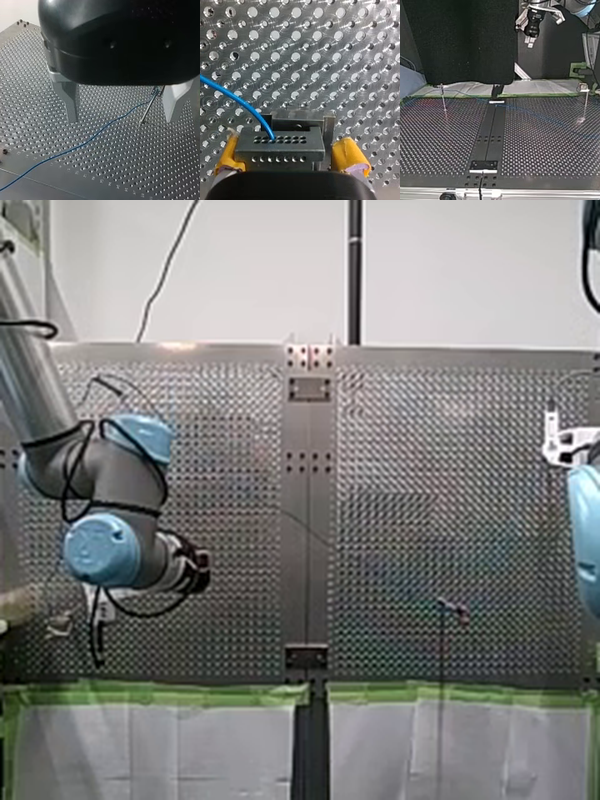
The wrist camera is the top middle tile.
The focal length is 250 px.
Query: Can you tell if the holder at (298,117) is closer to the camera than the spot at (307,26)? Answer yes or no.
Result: Yes.
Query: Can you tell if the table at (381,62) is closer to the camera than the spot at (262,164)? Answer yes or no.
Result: No.
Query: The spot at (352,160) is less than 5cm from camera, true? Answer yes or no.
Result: No.
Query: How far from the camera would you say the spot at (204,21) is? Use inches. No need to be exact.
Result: 9in.
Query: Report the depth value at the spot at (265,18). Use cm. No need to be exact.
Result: 23cm.
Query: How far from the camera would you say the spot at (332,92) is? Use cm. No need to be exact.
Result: 26cm.
